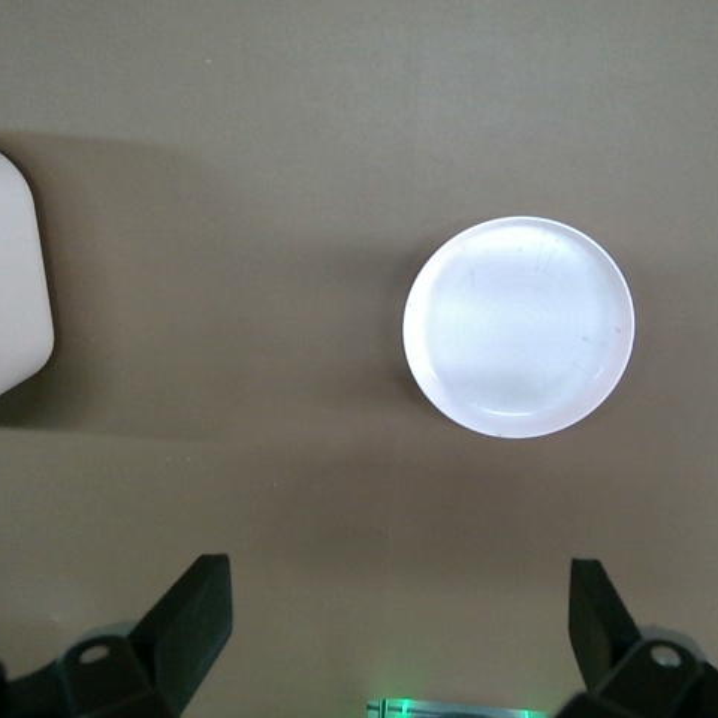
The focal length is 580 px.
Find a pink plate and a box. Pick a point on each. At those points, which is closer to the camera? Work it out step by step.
Pink plate: at (519, 326), depth ~ 48.1 cm
Box: at (0, 278), depth ~ 41.8 cm
Depths: 41.8 < 48.1
Closer: box
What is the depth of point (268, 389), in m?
0.515
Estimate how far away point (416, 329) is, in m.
0.477
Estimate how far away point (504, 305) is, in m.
0.477
